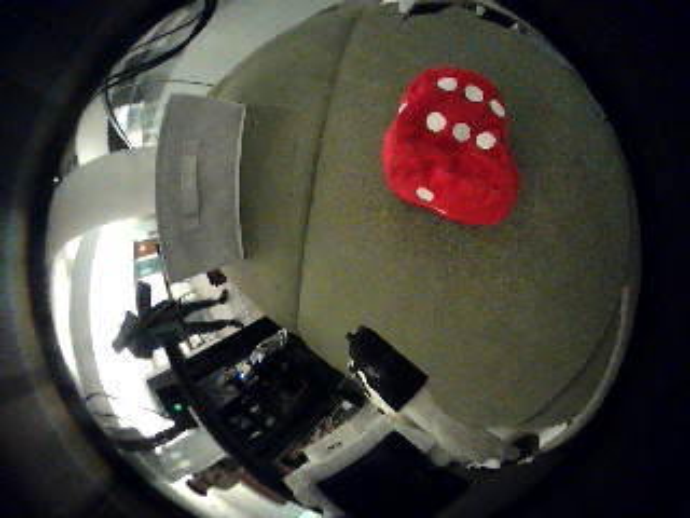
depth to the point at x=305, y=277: 252 mm
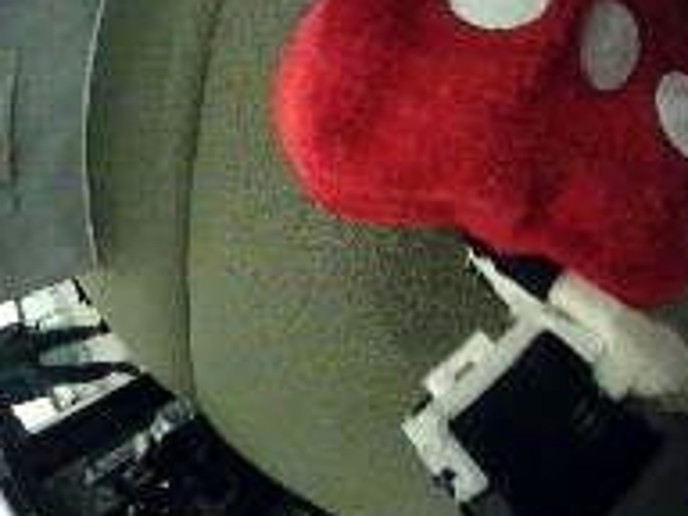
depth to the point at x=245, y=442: 216 mm
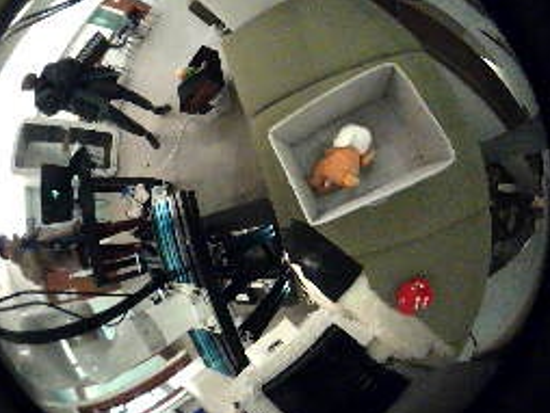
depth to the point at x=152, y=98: 1667 mm
